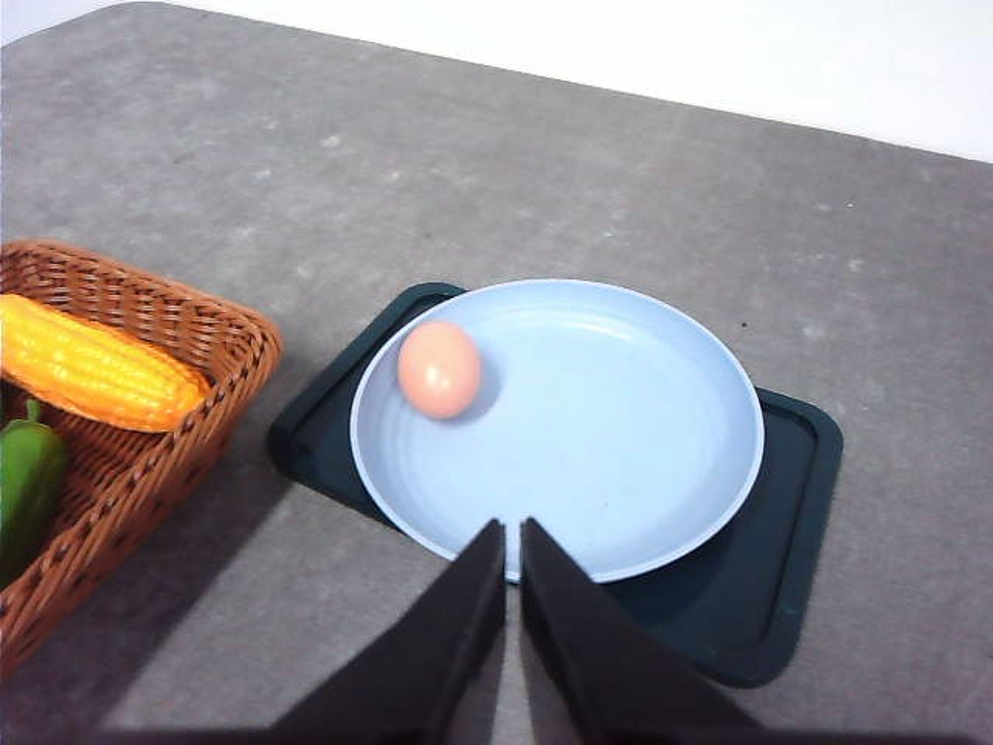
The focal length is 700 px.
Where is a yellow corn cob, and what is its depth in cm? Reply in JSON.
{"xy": [81, 365], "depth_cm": 33.6}
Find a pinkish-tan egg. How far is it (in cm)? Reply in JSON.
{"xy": [439, 368], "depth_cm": 34.6}
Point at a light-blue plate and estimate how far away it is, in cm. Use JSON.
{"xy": [612, 426], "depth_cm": 36.3}
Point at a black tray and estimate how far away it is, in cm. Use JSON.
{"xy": [725, 606], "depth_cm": 29.9}
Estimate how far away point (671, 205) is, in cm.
53.0
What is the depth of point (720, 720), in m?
0.067
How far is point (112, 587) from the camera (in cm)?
30.8
